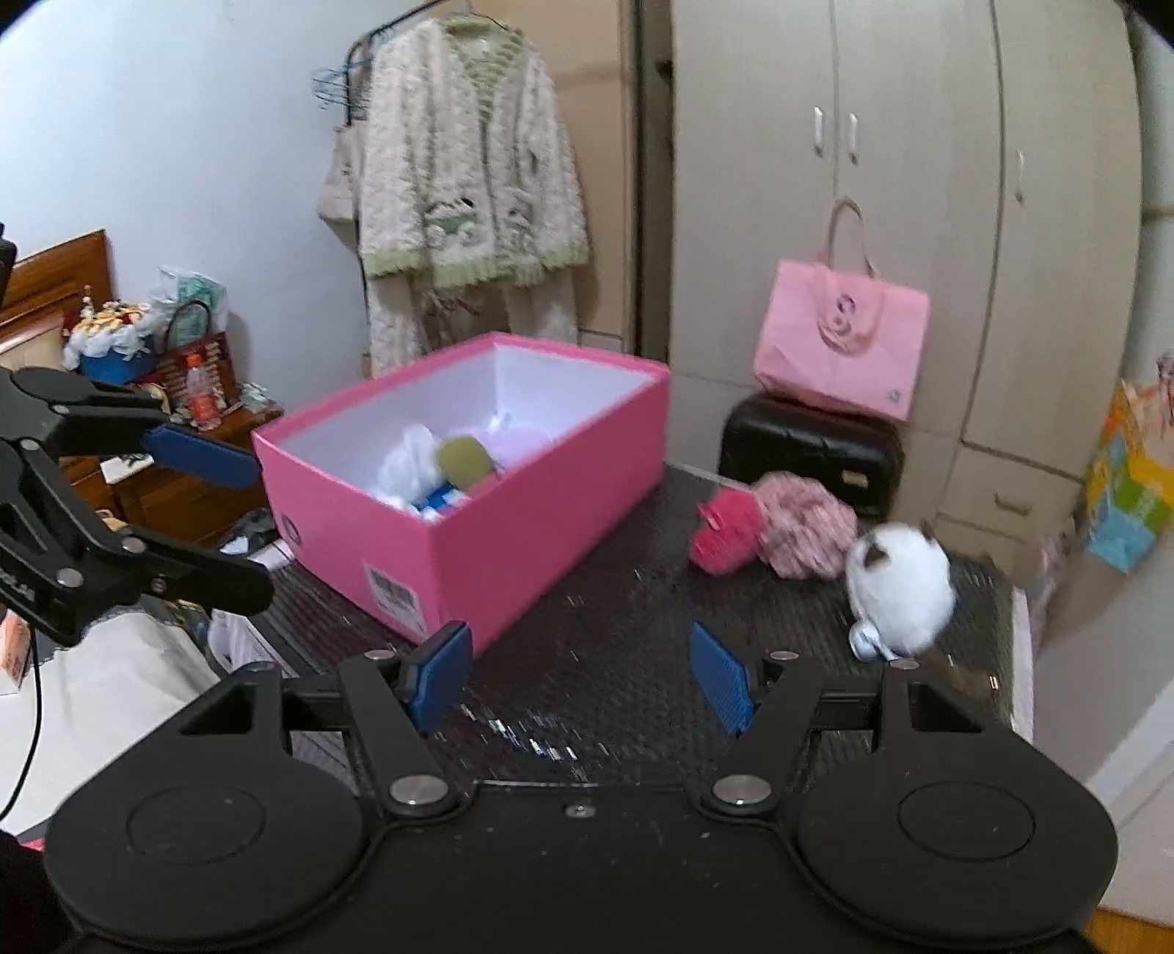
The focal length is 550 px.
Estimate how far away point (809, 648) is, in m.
0.329
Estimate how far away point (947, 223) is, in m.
0.774
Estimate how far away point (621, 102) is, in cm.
106.1
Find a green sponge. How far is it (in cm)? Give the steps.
Position in the image: (462, 459)
Endpoints: (443, 475), (483, 446)
Apparent size = √((483 - 443)² + (475 - 446)²) = 49 px
Real size ≈ 4.1 cm
Depth = focal length × real size / apparent size = 550 × 4.1 / 49 = 46.0 cm
